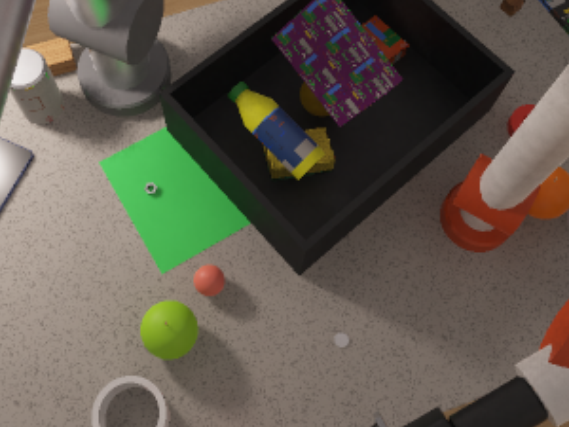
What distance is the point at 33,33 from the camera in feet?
6.303

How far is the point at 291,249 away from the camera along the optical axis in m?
0.996

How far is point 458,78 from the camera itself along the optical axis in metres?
1.148

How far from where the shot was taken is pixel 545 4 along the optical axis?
1227 millimetres

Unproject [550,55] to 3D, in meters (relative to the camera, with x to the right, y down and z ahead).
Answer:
(0.426, -0.253, 1.200)

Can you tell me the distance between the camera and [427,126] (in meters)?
1.144

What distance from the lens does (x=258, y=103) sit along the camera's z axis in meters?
1.015

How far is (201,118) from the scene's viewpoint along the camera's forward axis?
3.707 feet

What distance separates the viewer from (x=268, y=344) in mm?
1026

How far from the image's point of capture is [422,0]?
108.3 cm

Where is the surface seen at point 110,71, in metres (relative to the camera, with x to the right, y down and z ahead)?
(-0.253, -0.207, 1.053)
